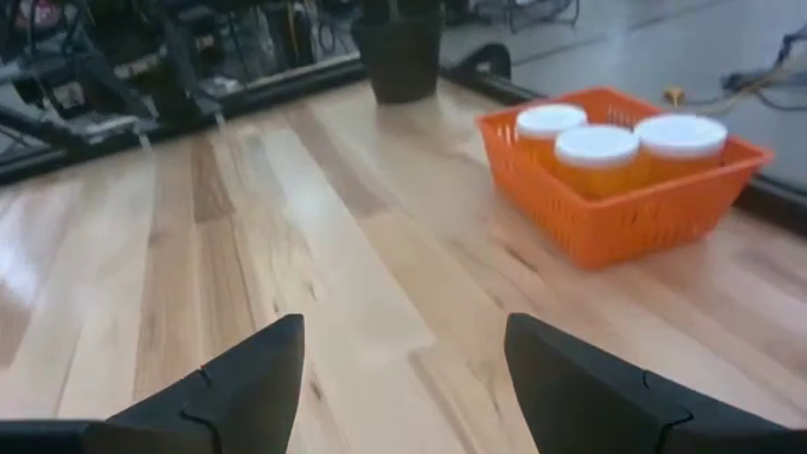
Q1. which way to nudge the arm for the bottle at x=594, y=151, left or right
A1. right

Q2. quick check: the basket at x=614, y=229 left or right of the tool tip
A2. right

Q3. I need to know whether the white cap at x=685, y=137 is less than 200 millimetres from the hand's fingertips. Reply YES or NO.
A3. NO

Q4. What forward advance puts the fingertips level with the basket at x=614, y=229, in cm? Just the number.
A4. 14.5

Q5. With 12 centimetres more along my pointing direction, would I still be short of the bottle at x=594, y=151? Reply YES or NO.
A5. YES

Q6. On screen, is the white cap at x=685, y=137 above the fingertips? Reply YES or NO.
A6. YES

